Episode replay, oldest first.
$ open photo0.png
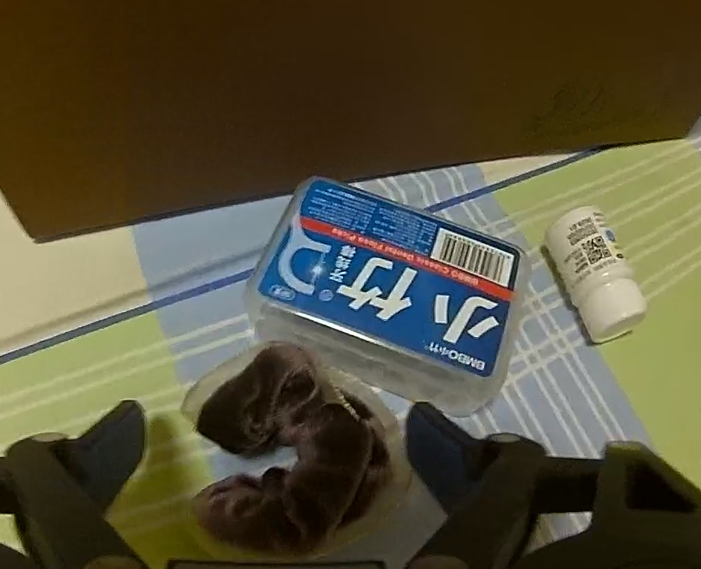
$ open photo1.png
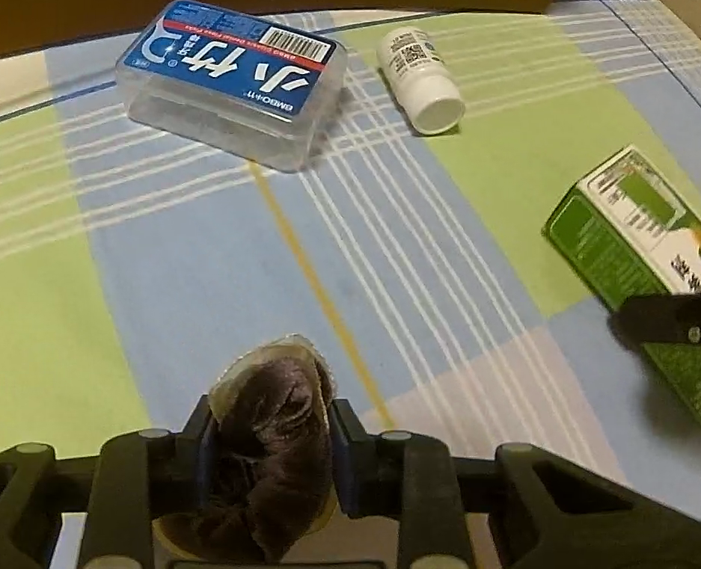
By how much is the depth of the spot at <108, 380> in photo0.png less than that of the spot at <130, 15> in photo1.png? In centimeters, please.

5.4

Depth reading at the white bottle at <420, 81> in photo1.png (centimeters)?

22.4

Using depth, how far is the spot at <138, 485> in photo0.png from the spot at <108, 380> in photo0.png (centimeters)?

3.8

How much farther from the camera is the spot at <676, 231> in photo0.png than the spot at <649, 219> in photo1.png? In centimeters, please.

3.4

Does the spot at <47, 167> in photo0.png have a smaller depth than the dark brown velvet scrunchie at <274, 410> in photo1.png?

no

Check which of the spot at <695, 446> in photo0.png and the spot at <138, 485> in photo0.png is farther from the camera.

spot at <695, 446> in photo0.png

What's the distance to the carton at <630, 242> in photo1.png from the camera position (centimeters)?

19.4

